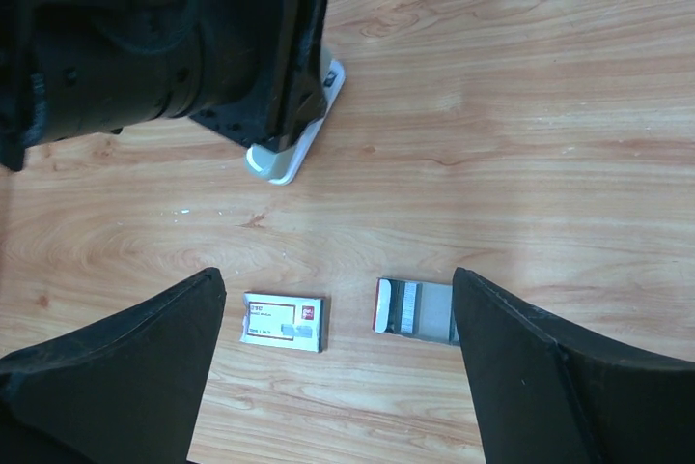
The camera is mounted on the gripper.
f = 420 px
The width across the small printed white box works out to 0.038 m.
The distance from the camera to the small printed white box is 0.315 m.
